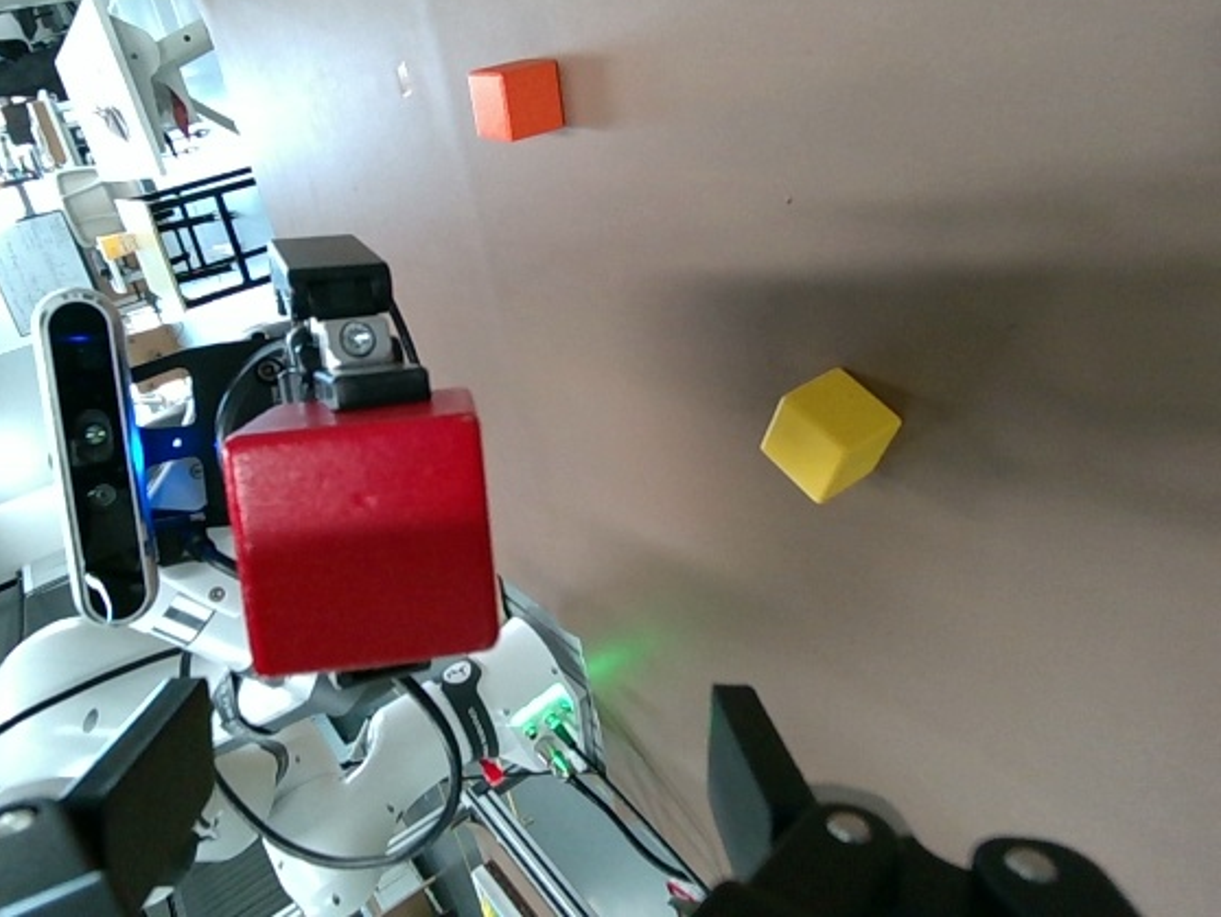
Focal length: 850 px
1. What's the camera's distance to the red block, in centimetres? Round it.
Maybe 16 centimetres.
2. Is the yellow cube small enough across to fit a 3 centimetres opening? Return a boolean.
false
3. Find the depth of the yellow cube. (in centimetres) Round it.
I'd say 45 centimetres.
